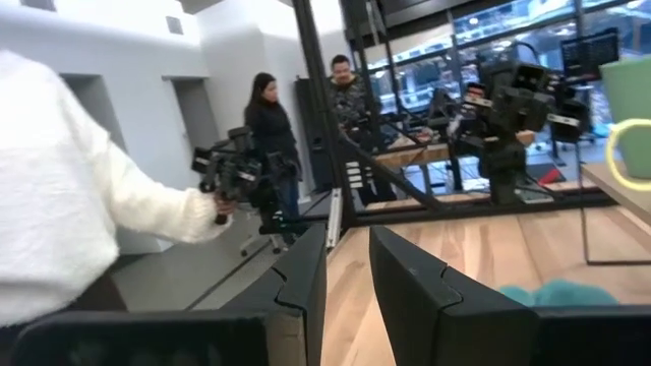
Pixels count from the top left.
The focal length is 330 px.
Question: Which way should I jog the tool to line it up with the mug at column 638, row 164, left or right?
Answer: right

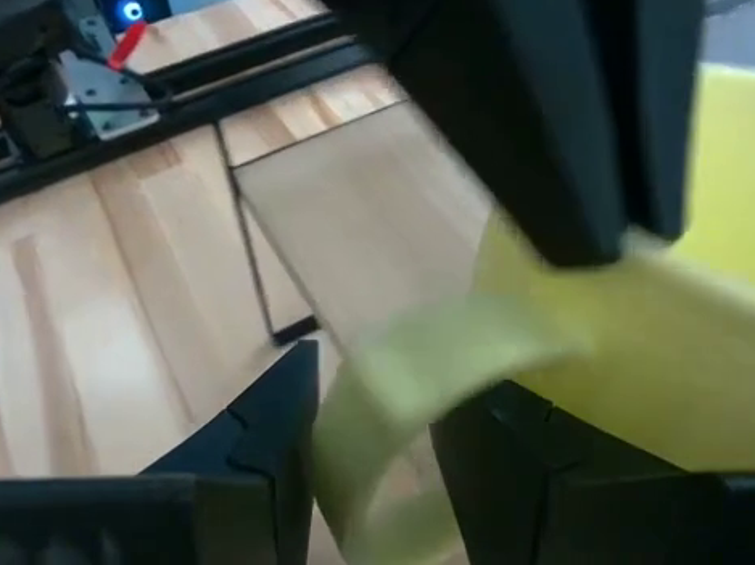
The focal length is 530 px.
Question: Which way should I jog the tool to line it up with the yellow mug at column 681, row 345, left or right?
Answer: right

